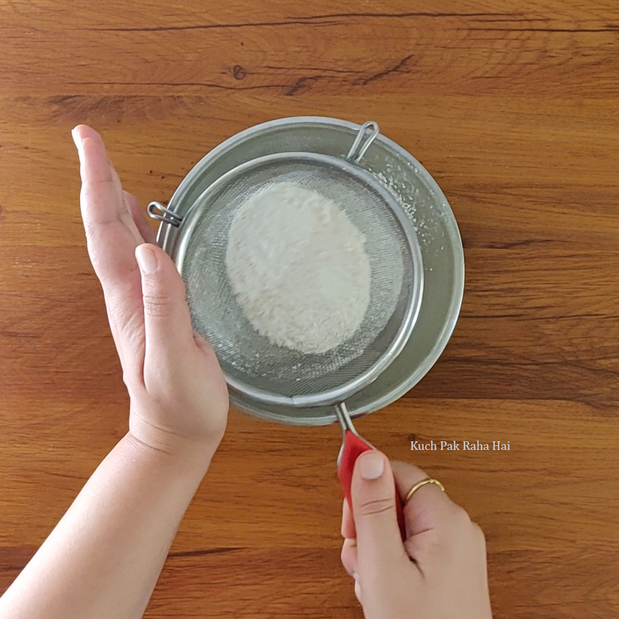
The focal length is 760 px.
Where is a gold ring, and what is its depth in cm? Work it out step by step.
Location: (423, 484)
Edge pixels: (404, 499), (439, 481)
Apparent span = sqrt((439 - 404)^2 + (499 - 481)^2) = 39 px
Actual span ≈ 2.2 cm
Depth = focal length * actual span / apparent span = 760 * 2.2 / 39 = 42.9 cm
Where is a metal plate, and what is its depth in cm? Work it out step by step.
Location: (415, 206)
Edge pixels: (273, 121), (432, 364)
Apparent span = sqrt((432 - 273)^2 + (364 - 121)^2) = 290 px
Actual span ≈ 18.0 cm
Depth = focal length * actual span / apparent span = 760 * 18.0 / 290 = 47.2 cm
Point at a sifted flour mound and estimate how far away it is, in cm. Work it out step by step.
Location: (298, 268)
Edge pixels: (265, 188), (332, 347)
Apparent span = sqrt((332 - 265)^2 + (347 - 188)^2) = 173 px
Actual span ≈ 10.3 cm
Depth = focal length * actual span / apparent span = 760 * 10.3 / 173 = 45.2 cm
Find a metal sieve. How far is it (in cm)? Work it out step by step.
Location: (275, 360)
Edge pixels: (265, 155), (402, 536)
Apparent span = sqrt((402 - 265)^2 + (536 - 155)^2) = 405 px
Actual span ≈ 25.2 cm
Depth = focal length * actual span / apparent span = 760 * 25.2 / 405 = 47.3 cm
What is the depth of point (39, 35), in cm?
47.8
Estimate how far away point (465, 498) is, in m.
0.476
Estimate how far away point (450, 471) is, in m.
0.476
